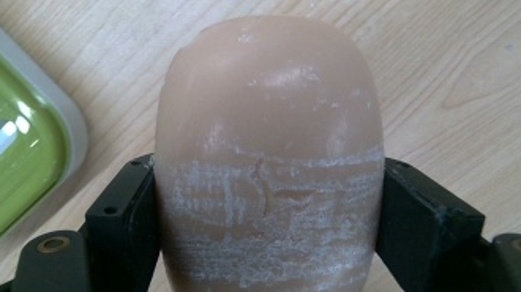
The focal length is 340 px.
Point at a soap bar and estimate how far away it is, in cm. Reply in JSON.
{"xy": [269, 153], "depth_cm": 7.0}
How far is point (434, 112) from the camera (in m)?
0.161
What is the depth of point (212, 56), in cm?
7.2
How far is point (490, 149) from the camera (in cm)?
16.7
